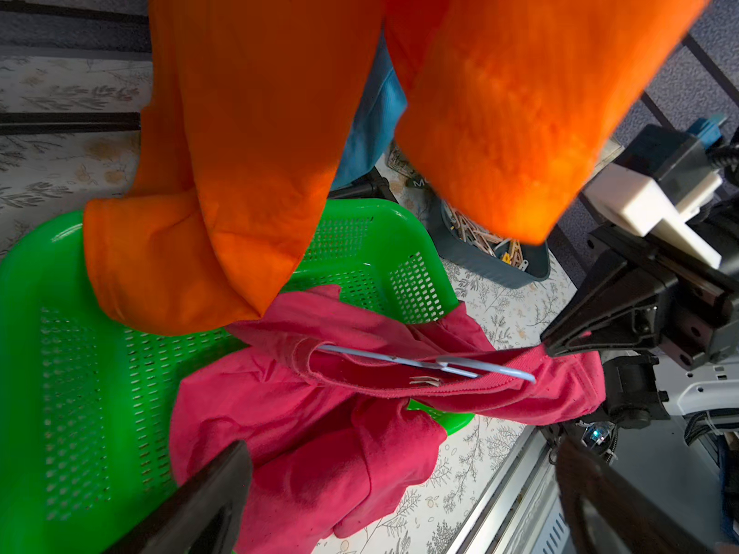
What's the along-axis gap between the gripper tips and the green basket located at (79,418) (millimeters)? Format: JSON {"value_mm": 95}
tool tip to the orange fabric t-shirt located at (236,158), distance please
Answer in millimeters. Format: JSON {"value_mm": 157}
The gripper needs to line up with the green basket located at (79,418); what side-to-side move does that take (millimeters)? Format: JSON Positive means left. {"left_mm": 232}
